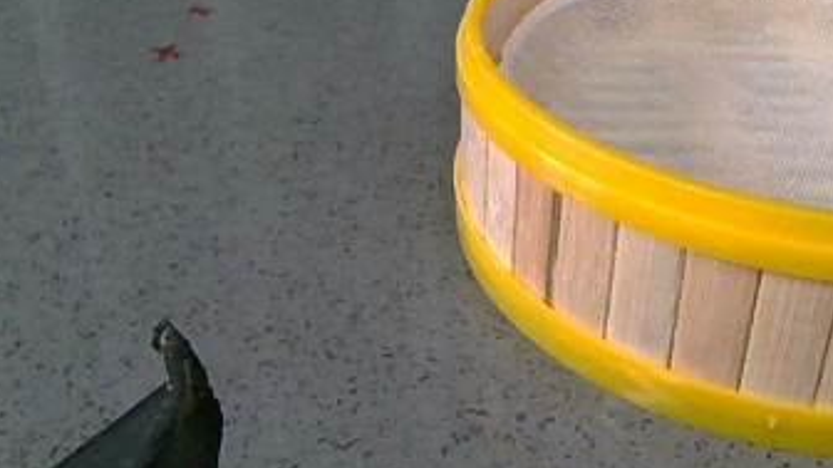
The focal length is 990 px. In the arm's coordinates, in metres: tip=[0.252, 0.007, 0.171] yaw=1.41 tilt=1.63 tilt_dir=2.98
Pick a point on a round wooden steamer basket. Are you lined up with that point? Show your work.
Round wooden steamer basket: at (759, 318)
Where the gripper would land, going straight down: below the picture
Error right in the picture ≈ 0.044 m
Error up in the picture ≈ 0.105 m
Picture right, in the arm's axes = (cos(yaw), sin(yaw)) = (cos(1.41), sin(1.41)) = (0.160, 0.987)
Picture up, in the arm's axes = (-sin(yaw), cos(yaw)) = (-0.987, 0.160)
Move = error right × picture right + error up × picture up = 0.044 × (0.160, 0.987) + 0.105 × (-0.987, 0.160) = (-0.097, 0.060) m
Goal = tip + move = (0.252, 0.007) + (-0.097, 0.060) = (0.155, 0.067) m
Distance to move = √((-0.097)² + 0.060²) = 0.114 m
Lined up (within 0.02 m)? 0.114 ≥ 0.02, so no
